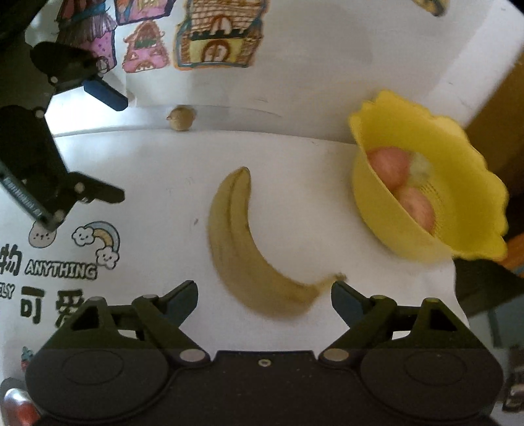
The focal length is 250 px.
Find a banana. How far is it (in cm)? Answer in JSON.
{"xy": [238, 242], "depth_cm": 18.6}
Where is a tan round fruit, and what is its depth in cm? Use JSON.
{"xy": [181, 118], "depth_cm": 24.4}
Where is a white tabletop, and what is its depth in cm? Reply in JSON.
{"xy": [294, 170], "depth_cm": 27.3}
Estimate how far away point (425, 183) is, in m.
0.266
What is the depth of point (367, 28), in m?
0.180
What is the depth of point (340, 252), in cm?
23.8
